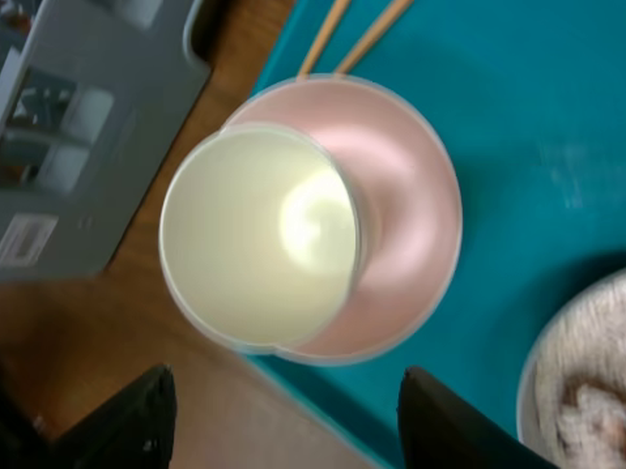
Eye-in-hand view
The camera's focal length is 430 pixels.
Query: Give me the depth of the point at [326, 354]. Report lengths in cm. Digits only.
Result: 19.1
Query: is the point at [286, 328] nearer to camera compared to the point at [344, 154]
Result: yes
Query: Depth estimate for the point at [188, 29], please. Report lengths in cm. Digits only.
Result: 21.7
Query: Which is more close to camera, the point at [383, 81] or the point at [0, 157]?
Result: point at [0, 157]
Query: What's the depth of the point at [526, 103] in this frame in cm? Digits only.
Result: 19.3
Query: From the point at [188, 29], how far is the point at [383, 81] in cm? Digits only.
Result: 10.5
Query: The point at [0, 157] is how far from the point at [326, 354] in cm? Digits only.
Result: 17.0
